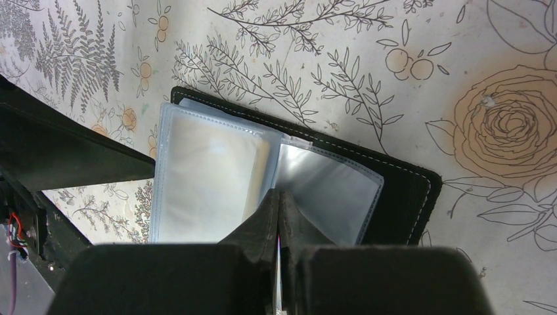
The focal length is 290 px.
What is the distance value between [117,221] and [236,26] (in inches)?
8.17

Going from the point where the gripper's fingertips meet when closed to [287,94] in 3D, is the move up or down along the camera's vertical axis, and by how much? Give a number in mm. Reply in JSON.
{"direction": "up", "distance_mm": 52}

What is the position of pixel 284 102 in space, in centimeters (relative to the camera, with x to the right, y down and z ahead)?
(0.2, -3.0, 14.7)

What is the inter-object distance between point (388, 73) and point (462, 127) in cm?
3.6

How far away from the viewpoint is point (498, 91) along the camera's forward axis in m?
0.100

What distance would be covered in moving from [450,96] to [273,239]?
0.086 meters

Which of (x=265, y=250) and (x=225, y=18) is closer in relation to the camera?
(x=265, y=250)

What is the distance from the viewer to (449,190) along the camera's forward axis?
0.113 metres

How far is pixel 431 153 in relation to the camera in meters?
0.115

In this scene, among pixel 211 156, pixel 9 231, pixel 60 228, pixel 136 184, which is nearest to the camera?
pixel 211 156

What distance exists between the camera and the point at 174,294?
0.099 feet

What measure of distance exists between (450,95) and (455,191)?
3.8 centimetres

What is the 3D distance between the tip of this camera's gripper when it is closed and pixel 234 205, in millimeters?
25

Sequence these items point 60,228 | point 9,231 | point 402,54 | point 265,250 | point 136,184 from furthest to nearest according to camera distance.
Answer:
point 9,231
point 60,228
point 136,184
point 402,54
point 265,250

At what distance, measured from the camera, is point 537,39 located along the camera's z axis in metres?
0.093

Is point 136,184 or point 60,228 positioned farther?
point 60,228

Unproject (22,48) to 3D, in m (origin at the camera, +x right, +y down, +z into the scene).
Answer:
(-0.283, -0.123, 0.308)

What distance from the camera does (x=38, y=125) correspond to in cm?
13.6

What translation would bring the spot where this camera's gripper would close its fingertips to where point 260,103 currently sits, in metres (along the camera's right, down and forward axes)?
(-0.011, -0.050, 0.005)

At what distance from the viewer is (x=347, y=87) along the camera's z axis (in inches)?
5.06

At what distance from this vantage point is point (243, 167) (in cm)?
14.5

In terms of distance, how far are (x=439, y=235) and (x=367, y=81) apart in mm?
72

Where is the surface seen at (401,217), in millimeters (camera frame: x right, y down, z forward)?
(52, 25, 123)

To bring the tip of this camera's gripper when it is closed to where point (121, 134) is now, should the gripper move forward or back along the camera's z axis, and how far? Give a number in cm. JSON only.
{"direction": "forward", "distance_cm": 8.3}

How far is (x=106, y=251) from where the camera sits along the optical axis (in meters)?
0.033

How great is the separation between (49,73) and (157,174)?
0.224 meters

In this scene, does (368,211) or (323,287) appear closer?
(323,287)
